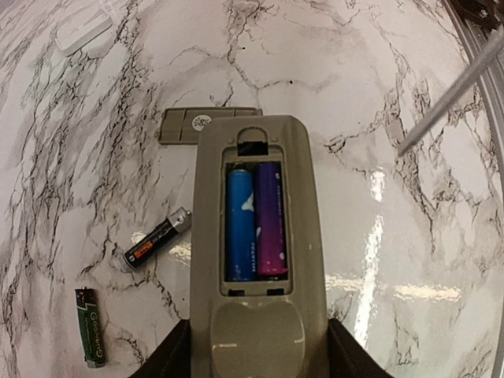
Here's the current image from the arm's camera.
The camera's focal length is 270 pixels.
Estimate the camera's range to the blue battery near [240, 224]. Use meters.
About 0.093 meters.
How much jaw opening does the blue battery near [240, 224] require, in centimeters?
About 1.0 centimeters.
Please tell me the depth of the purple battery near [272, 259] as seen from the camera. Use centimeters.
About 8.7 centimeters.
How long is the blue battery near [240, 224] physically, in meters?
About 0.041 meters.
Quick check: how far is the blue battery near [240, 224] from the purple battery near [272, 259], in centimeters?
About 1.6 centimeters.
